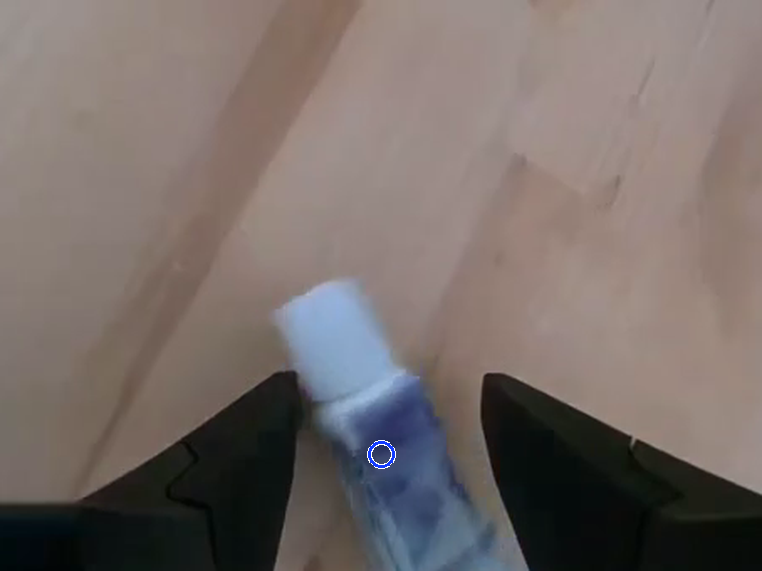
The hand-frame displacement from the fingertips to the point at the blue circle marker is 0.1 inches to the left, 0.2 inches down and 0.5 inches back.
